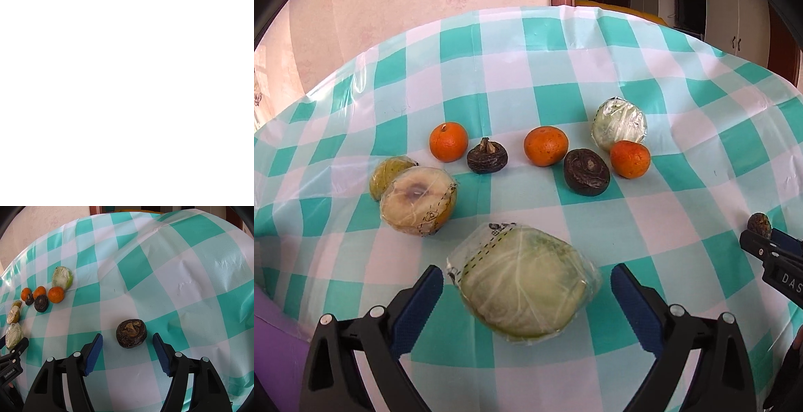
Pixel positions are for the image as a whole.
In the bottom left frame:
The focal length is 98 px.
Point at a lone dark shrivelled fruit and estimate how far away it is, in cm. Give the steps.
Pixel: (131, 333)
Opposite edges: (116, 338), (146, 328)
Size in the image = √((146 - 116)² + (338 - 328)²) = 32 px
Actual size ≈ 3.8 cm
Distance = focal length × actual size / size in the image = 98 × 3.8 / 32 = 11.6 cm
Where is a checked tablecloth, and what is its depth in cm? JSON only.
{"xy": [138, 269], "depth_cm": 13.2}
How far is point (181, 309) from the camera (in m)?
0.110
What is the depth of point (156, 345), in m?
0.106
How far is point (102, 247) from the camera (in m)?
0.195
